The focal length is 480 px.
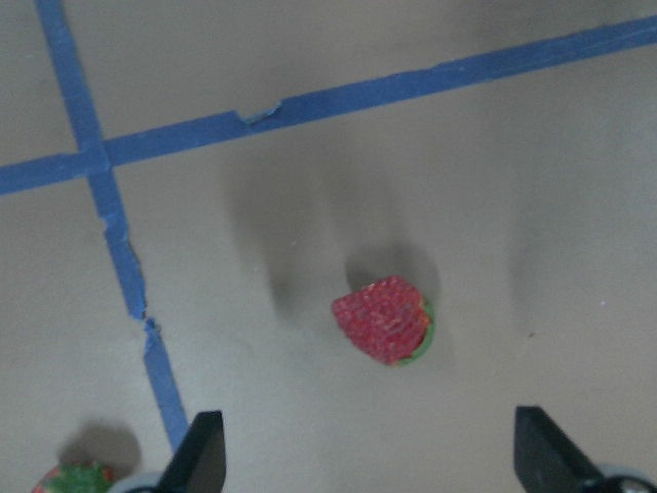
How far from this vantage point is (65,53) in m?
0.167

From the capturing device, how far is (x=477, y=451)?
8.20 inches

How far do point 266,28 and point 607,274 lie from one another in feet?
0.543

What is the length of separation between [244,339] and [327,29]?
0.122 metres

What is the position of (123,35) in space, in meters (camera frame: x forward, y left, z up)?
(0.167, 0.072, 0.075)

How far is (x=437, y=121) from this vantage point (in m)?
0.180

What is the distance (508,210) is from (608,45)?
0.231 ft

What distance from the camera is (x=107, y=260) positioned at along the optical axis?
18.2 cm

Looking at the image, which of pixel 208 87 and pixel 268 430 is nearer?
pixel 208 87

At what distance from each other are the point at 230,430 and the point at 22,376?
0.085m

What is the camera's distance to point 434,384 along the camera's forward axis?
0.201 meters

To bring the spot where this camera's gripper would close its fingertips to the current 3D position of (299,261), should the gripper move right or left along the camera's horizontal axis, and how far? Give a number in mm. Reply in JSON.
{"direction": "left", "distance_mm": 24}

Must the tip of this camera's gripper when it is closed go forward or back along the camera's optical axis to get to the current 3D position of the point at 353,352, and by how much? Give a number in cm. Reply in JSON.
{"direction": "forward", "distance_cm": 3.6}

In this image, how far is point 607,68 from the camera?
18.0cm

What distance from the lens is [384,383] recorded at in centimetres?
19.9

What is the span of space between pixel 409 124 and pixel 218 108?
0.071 meters

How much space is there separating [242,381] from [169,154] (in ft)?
0.308

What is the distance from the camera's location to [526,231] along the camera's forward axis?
0.190 m

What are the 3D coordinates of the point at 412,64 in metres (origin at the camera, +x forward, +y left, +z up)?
(0.175, -0.030, 0.068)

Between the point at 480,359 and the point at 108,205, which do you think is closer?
the point at 108,205

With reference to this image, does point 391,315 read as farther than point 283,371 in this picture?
No

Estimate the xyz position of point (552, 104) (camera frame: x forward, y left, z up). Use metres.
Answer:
(0.181, -0.085, 0.055)

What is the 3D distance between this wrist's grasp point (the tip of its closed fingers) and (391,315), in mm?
36

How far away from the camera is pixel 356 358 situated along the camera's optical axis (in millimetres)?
196

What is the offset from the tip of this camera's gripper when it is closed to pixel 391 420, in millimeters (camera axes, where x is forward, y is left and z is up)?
(42, -14, -15)
